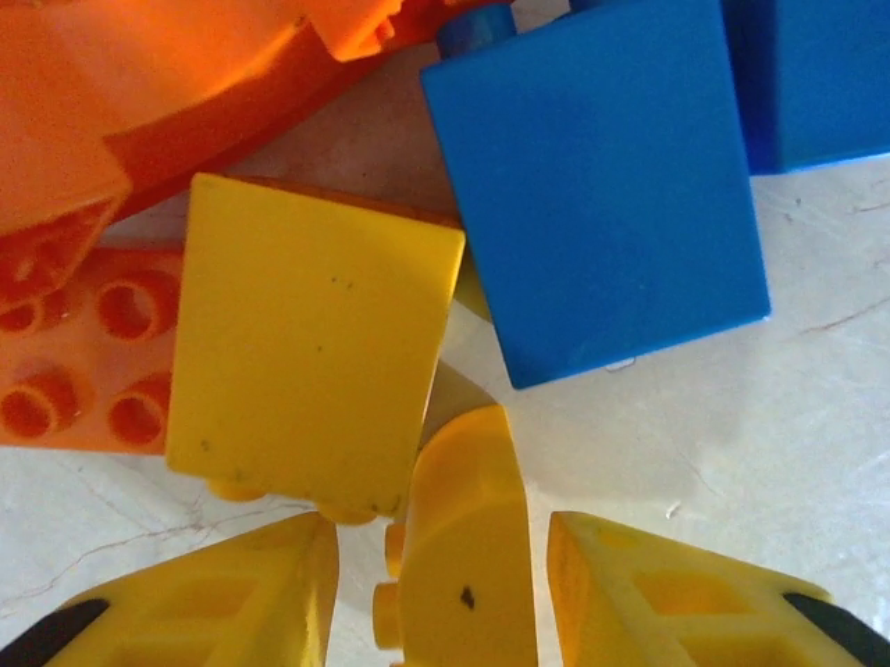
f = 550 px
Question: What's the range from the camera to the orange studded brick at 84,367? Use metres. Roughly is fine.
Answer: Close to 0.08 m.

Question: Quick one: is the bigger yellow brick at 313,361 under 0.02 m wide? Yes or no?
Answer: No.

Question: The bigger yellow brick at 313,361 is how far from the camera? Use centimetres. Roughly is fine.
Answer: I'd say 7 cm.

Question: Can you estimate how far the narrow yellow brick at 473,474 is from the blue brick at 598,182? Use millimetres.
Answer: Roughly 43 mm in a straight line.

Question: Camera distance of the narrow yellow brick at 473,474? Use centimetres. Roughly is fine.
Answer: Somewhere near 8 cm.

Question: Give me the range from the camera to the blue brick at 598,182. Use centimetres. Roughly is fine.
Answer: It's roughly 6 cm from the lens.

